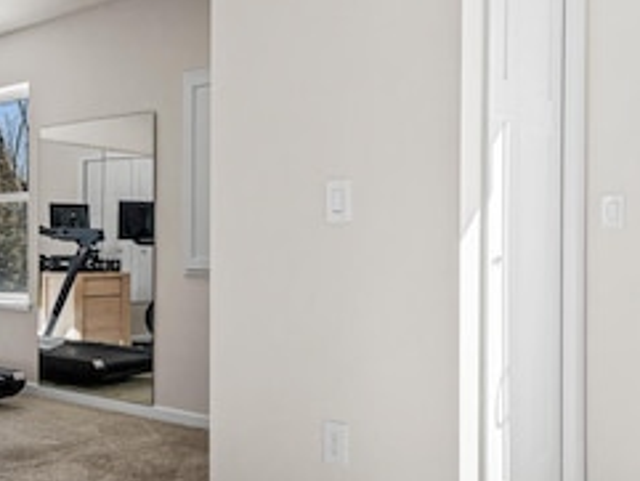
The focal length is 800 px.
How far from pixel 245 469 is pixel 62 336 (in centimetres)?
268

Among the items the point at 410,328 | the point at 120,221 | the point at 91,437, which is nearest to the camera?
the point at 410,328

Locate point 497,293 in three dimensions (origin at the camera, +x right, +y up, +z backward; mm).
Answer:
(505, -162, -2532)

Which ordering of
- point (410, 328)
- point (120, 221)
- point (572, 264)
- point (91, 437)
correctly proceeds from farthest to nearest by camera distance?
point (120, 221)
point (91, 437)
point (572, 264)
point (410, 328)

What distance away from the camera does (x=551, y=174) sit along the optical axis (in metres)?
3.15

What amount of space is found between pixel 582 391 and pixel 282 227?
1.43 meters

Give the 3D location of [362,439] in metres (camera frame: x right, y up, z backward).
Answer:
(0.11, -0.59, -2.41)

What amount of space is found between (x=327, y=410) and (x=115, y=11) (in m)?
3.16

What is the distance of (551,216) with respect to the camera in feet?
10.4

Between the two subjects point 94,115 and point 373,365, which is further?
point 94,115

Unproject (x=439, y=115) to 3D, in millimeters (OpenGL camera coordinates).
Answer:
(304, 338, -2297)

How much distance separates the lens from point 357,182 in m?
2.43

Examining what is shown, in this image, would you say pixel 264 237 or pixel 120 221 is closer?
pixel 264 237

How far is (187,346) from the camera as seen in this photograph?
170 inches

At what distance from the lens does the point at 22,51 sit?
5.13 metres

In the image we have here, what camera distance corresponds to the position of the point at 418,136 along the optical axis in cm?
233

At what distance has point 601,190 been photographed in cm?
325

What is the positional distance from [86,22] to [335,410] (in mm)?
3356

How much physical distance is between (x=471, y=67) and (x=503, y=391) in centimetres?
103

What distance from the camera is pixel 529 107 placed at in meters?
2.92

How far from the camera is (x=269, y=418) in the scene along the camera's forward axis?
102 inches

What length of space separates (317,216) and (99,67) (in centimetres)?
279

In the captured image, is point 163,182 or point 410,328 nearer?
point 410,328
